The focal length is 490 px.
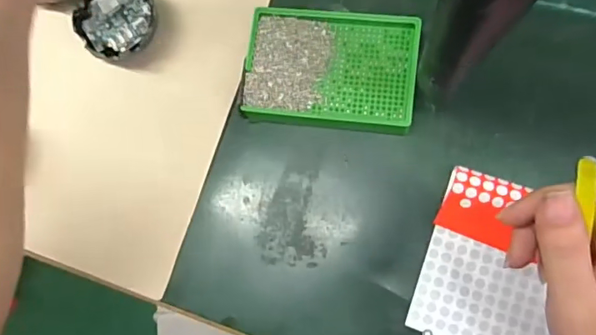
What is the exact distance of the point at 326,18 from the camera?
0.414m

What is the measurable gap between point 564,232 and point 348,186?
0.590ft

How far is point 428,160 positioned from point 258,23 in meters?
0.181

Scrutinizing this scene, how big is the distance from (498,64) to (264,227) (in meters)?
0.235

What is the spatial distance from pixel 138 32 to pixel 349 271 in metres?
0.269

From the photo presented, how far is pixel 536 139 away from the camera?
0.401 metres

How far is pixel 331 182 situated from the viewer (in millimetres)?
410

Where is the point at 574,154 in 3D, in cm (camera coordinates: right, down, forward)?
(22.2, -1.0, 39.8)

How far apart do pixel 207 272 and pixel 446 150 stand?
22.3 centimetres

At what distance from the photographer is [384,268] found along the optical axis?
1.293ft

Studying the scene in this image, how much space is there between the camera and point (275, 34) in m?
0.408

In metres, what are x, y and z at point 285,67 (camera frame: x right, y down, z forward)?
(-0.010, -0.082, 0.403)

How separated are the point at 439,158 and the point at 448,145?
13mm

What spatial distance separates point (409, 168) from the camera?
40.3cm

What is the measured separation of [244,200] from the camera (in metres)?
0.415

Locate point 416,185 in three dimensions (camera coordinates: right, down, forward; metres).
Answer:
(0.096, 0.015, 0.401)

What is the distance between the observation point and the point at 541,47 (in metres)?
0.409

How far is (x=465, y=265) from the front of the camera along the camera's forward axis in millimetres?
387
